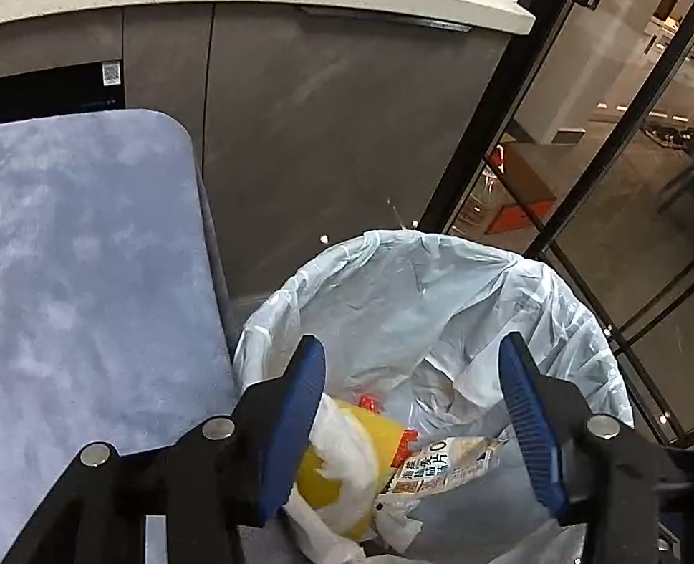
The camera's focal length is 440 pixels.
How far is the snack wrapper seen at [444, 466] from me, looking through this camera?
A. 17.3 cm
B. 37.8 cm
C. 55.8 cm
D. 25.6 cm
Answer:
B.
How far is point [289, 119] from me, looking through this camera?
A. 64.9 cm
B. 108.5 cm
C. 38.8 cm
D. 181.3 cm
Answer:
A.
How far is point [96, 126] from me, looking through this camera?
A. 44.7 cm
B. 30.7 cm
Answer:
B.
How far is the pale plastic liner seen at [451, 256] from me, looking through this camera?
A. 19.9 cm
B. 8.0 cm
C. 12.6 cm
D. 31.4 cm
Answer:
D.
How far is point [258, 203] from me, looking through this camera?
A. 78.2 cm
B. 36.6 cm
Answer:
A.
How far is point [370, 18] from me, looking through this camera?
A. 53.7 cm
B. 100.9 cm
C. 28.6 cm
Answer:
A.
